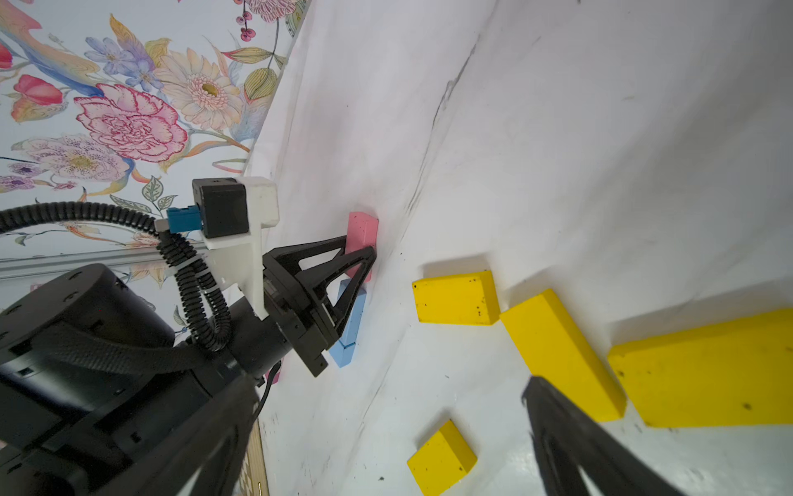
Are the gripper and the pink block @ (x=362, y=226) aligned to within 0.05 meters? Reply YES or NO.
YES
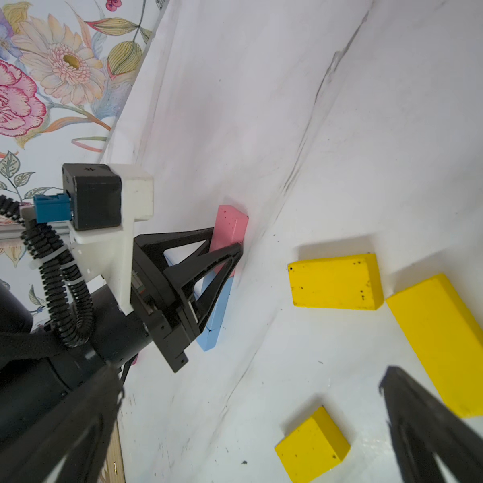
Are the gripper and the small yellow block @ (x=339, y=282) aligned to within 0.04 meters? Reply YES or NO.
NO
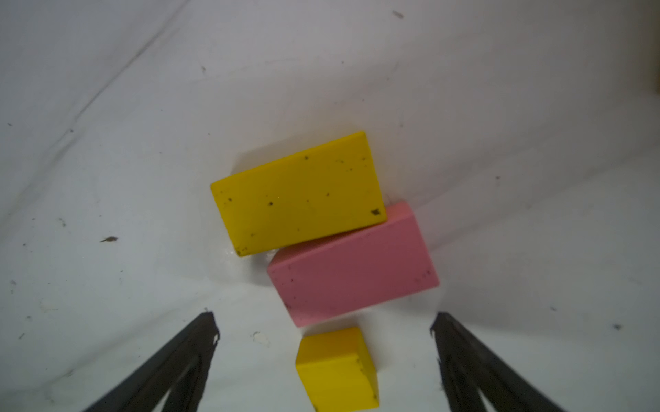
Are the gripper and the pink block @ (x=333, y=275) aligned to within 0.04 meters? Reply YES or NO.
YES
